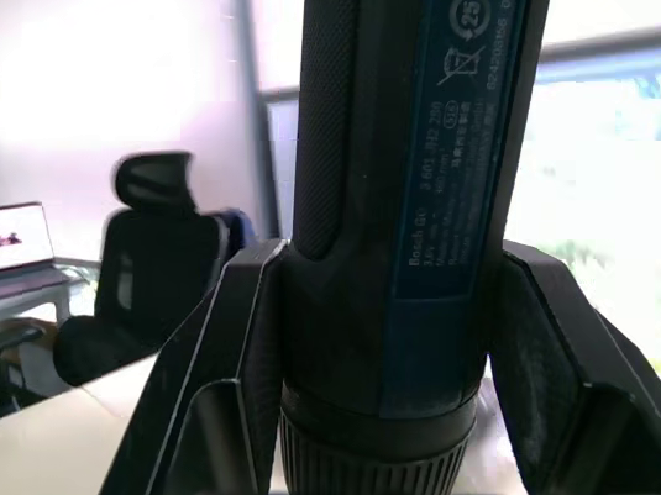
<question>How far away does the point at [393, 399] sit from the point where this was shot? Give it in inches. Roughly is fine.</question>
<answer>~3 inches.</answer>
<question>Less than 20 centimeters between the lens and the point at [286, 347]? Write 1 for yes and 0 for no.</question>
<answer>1</answer>
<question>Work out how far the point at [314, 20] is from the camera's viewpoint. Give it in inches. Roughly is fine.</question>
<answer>~3 inches.</answer>
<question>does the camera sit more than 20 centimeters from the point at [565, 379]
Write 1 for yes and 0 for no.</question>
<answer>0</answer>
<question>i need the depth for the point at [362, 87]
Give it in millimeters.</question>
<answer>~64 millimeters.</answer>
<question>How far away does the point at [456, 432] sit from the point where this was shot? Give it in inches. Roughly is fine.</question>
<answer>~3 inches.</answer>
